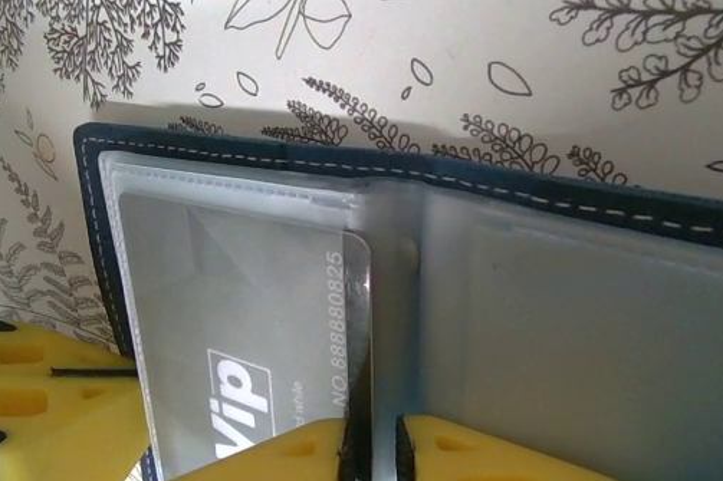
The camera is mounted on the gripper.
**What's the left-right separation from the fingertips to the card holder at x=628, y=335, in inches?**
About 1.3 inches right.

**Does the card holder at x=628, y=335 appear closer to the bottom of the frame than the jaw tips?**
No.

